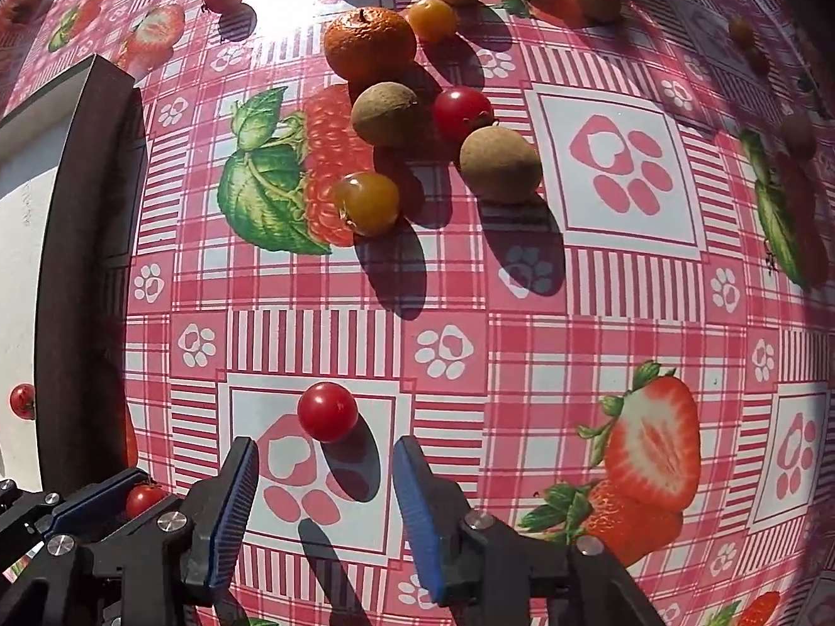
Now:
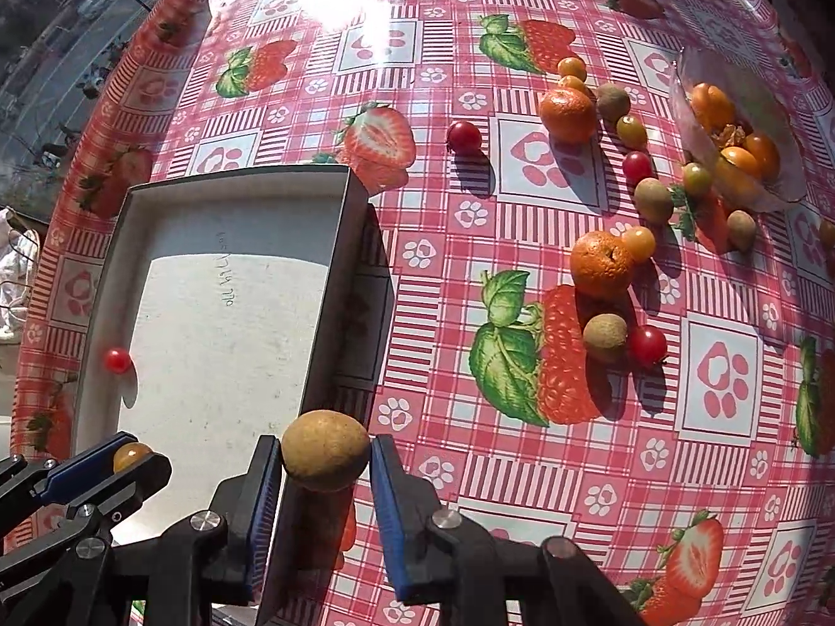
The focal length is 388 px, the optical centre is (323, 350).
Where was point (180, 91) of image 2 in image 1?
[24, 61]
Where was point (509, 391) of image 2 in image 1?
[267, 219]
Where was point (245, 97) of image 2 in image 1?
[66, 45]
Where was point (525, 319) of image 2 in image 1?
[281, 132]
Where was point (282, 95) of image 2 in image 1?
[92, 31]
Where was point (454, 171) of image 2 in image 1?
[217, 30]
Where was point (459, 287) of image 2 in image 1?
[208, 127]
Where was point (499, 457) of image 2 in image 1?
[266, 307]
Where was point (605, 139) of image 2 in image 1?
out of view
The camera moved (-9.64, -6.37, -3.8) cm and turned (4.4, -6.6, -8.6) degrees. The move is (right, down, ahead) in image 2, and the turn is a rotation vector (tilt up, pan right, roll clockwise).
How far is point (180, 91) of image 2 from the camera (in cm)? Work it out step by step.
Match in image 1: (24, 61)
Lens distortion: too large to triangulate
Depth ≈ 33.4 cm
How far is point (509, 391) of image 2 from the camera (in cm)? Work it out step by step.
Match in image 1: (267, 219)
Lens distortion: too large to triangulate
Depth ≈ 18.8 cm
